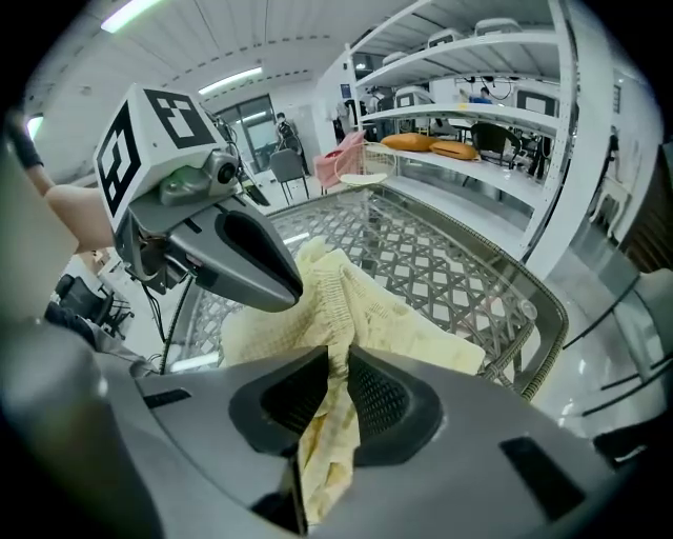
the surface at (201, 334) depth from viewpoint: 0.215 m
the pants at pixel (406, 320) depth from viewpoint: 0.169 m
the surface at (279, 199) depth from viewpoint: 2.933 m
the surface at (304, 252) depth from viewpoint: 0.247 m
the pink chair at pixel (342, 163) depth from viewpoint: 1.732 m
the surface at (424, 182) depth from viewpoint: 1.776 m
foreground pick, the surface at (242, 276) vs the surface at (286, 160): The surface at (242, 276)
